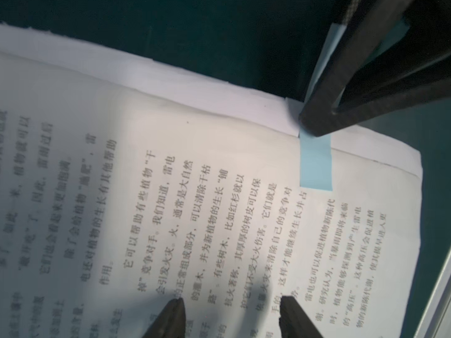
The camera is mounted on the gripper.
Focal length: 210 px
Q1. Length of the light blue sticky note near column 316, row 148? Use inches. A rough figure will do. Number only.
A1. 1

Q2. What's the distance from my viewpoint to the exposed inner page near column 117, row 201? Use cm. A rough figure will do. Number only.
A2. 9

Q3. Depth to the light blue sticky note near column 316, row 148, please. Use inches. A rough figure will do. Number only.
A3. 4

